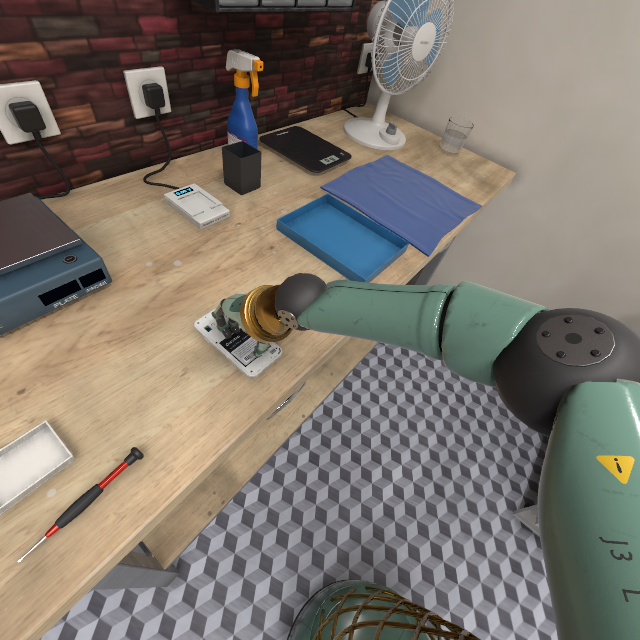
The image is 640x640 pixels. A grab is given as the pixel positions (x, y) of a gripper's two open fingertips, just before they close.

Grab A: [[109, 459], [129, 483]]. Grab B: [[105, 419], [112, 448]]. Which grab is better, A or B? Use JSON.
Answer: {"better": "A", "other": "misses"}

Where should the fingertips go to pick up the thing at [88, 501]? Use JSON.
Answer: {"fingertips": [[78, 489], [97, 512]]}

